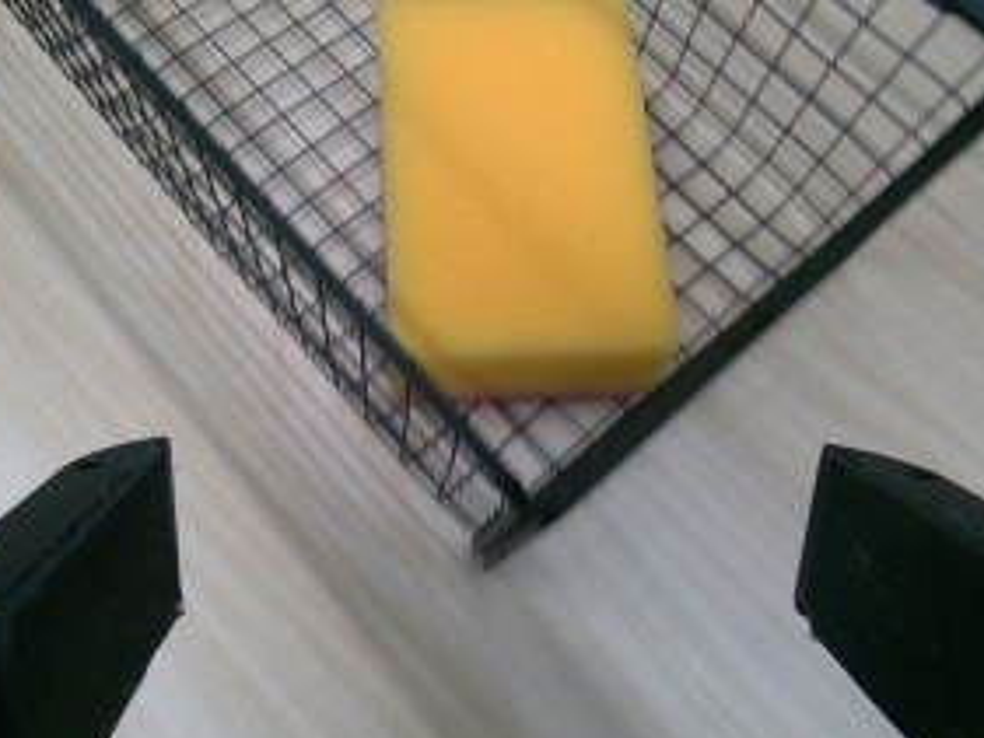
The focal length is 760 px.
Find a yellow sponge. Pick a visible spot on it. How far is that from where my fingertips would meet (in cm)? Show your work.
Where the fingertips would meet: pixel (472, 463), depth ≈ 11.2 cm
Yellow sponge: pixel (530, 288), depth ≈ 18.1 cm
Forward = object depth − fingertip depth = 18.1 − 11.2 = 6.9 cm
Right of the fingertips ≈ 1.9 cm
Down from the fingertips ≈ -3.8 cm
Distance = √(forward² + right² + down²) = √(6.9² + 1.9² + (-3.8)²) = 8.1 cm
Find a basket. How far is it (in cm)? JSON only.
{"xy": [817, 96], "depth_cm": 24.6}
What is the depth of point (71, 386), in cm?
20.5
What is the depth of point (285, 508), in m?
0.198
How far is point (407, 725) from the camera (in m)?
0.184
